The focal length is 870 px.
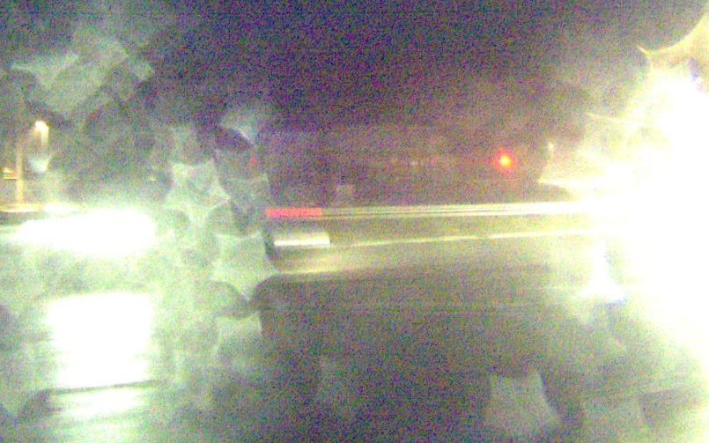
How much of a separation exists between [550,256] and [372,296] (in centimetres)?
677

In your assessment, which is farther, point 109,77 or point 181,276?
point 109,77

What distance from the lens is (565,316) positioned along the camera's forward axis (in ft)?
32.9

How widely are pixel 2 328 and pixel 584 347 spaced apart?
5302 millimetres

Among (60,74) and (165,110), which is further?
(60,74)

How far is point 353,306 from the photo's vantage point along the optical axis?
10066 mm

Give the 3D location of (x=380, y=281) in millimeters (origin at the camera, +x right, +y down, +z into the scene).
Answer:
(326, 794, 12434)

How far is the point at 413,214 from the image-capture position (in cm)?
2471

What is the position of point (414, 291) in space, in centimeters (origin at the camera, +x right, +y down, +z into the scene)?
(71, 84, 1137)

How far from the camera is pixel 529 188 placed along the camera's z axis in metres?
31.0

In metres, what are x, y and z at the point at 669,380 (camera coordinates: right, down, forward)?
(2.29, 1.13, 7.17)

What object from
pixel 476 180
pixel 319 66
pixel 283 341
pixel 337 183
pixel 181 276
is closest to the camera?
pixel 283 341

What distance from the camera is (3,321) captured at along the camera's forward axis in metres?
7.83

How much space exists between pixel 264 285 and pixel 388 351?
4109 millimetres

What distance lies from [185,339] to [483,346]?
8.72 ft

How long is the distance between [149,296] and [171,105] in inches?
1466

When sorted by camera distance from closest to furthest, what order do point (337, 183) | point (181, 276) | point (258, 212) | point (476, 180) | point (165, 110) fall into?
point (181, 276) → point (258, 212) → point (337, 183) → point (476, 180) → point (165, 110)

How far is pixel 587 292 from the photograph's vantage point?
11.9m

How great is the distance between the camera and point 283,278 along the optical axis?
1228 cm

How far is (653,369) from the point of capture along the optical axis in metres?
7.67

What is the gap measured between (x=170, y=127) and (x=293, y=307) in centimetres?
3786

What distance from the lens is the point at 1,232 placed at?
16662 mm
